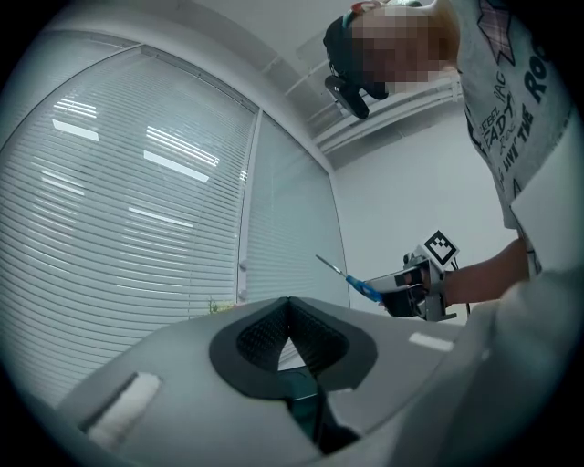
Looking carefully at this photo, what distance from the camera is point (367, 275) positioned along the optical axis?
48.51 inches

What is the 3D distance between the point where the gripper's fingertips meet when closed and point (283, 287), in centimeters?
55.8

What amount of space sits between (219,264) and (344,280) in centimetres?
109.5

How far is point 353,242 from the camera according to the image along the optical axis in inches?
56.41

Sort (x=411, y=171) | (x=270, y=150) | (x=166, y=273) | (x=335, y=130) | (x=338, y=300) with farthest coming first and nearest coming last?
1. (x=335, y=130)
2. (x=411, y=171)
3. (x=338, y=300)
4. (x=270, y=150)
5. (x=166, y=273)

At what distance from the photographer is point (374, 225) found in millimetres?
1347

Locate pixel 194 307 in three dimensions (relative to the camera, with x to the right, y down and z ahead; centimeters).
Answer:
(-28.7, 22.6, 32.9)

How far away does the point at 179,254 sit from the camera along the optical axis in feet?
1.12

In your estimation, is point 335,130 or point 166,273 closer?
point 166,273

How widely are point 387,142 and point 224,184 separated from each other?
217.4 centimetres

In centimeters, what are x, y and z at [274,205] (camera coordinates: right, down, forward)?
(-9.4, -14.3, 73.0)

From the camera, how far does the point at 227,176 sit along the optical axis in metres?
0.55

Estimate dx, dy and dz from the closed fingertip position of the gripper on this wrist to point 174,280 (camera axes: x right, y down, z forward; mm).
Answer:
(-341, 85, 201)

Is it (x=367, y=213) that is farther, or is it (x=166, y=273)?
(x=367, y=213)

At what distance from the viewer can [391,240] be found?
1.20 metres

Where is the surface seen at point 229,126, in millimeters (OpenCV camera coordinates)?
(-348, -595, 621)

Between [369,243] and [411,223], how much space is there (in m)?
0.49

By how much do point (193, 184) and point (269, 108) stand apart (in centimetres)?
111.4

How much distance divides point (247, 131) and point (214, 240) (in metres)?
0.71

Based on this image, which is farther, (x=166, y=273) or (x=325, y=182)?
(x=325, y=182)

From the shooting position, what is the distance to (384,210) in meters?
1.33

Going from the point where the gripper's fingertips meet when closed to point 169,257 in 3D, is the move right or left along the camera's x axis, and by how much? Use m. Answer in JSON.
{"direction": "left", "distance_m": 0.359}

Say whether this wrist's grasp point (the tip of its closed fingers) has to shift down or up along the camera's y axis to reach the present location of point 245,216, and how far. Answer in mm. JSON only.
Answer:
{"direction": "up", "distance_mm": 118}

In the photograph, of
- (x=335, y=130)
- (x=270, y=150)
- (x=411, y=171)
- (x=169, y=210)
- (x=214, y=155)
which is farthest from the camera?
(x=335, y=130)

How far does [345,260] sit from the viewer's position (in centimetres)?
130.2

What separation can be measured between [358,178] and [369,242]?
88.9cm

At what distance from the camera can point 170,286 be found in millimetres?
295
